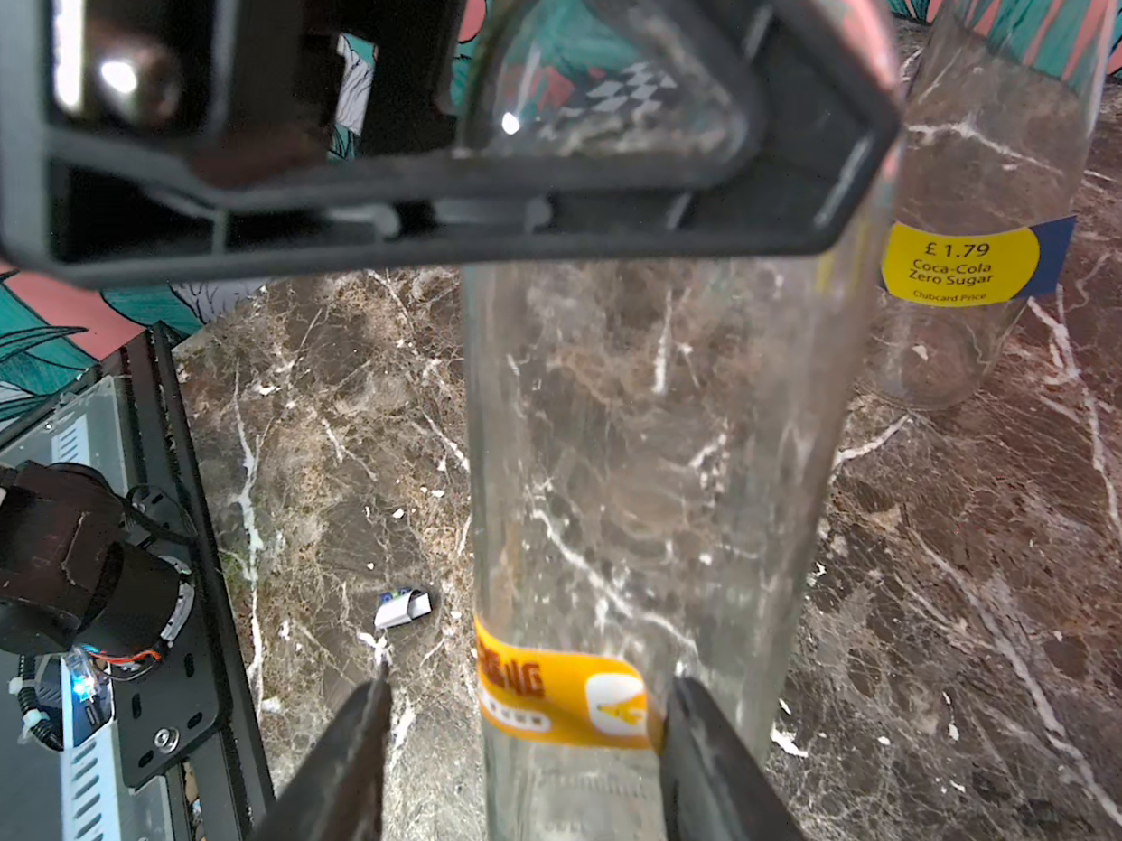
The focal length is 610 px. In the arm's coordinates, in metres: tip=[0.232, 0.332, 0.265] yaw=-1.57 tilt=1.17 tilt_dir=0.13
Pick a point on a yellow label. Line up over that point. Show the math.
Yellow label: pixel (946, 272)
Spot straight below the gripper: (680, 831)
Offset right in the picture ~ 0.152 m
Offset up in the picture ~ 0.175 m
Picture right, in the arm's axes = (cos(yaw), sin(yaw)) = (cos(-1.57), sin(-1.57)) = (0.001, -1.000)
Picture up, in the arm's axes = (-sin(yaw), cos(yaw)) = (1.000, 0.001)
Move = offset right * picture right + offset up * picture up = 0.152 * (0.001, -1.000) + 0.175 * (1.000, 0.001) = (0.175, -0.152) m
Target = tip + move = (0.232, 0.332) + (0.175, -0.152) = (0.407, 0.180) m
Length of the move = sqrt(0.175**2 + (-0.152)**2) = 0.232 m
Lined up already (within 0.02 m)? 0.232 >= 0.02, so no
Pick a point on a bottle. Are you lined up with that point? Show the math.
Bottle: pixel (1012, 65)
Spot straight below the gripper: (680, 831)
Offset right in the picture ~ 0.161 m
Offset up in the picture ~ 0.187 m
Picture right, in the arm's axes = (cos(yaw), sin(yaw)) = (cos(-1.57), sin(-1.57)) = (0.001, -1.000)
Picture up, in the arm's axes = (-sin(yaw), cos(yaw)) = (1.000, 0.001)
Move = offset right * picture right + offset up * picture up = 0.161 * (0.001, -1.000) + 0.187 * (1.000, 0.001) = (0.187, -0.161) m
Target = tip + move = (0.232, 0.332) + (0.187, -0.161) = (0.419, 0.171) m
Length of the move = sqrt(0.187**2 + (-0.161)**2) = 0.247 m
Lined up (within 0.02 m)? 0.247 >= 0.02, so no
